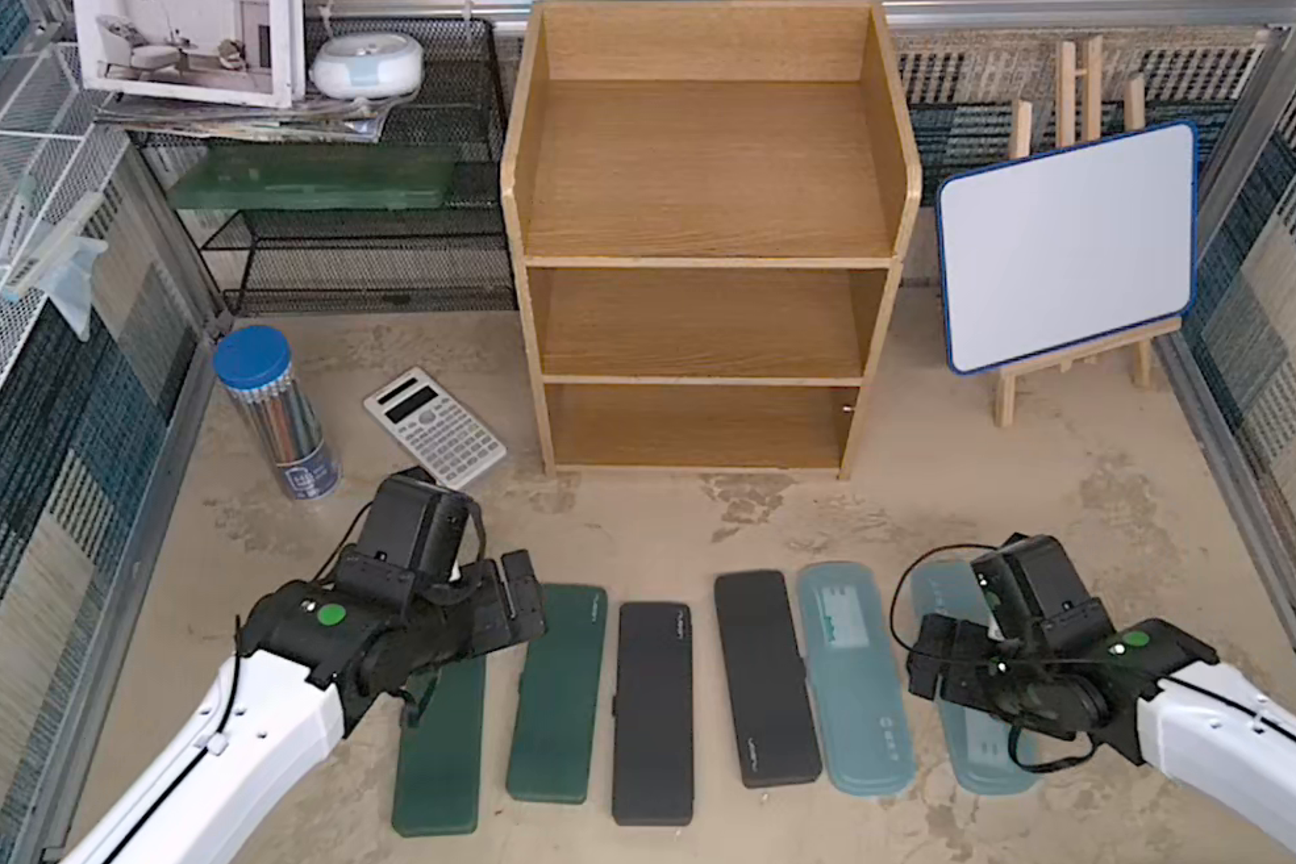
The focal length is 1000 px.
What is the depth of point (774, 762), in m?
0.853
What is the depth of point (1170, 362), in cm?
119.4
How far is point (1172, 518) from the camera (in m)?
1.031
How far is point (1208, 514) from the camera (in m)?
1.043
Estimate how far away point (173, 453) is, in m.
1.163
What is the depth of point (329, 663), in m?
0.539
